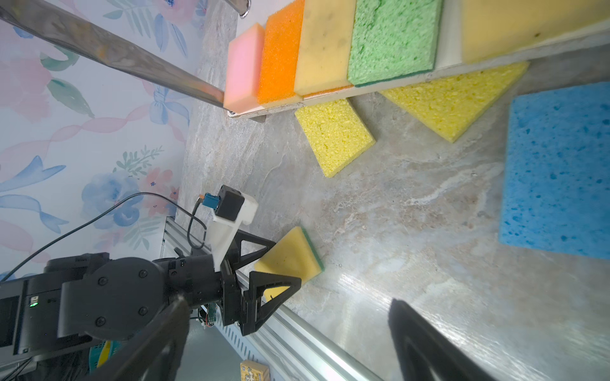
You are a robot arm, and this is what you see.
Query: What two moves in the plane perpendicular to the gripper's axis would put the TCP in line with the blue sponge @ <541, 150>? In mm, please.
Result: Move the gripper 203 mm right and 38 mm up.
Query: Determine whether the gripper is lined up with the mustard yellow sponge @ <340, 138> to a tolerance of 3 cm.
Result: no
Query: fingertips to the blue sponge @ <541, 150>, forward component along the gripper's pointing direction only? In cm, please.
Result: Roughly 10.9 cm.
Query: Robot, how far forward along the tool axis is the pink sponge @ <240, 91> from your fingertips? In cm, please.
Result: 28.0 cm more.
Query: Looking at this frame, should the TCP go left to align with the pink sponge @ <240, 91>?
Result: yes
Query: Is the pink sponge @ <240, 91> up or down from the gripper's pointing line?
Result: In the gripper frame, pointing straight at the pink sponge @ <240, 91> requires the gripper to move up.
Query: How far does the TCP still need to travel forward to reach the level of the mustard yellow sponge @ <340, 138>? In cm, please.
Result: 22.9 cm ahead.
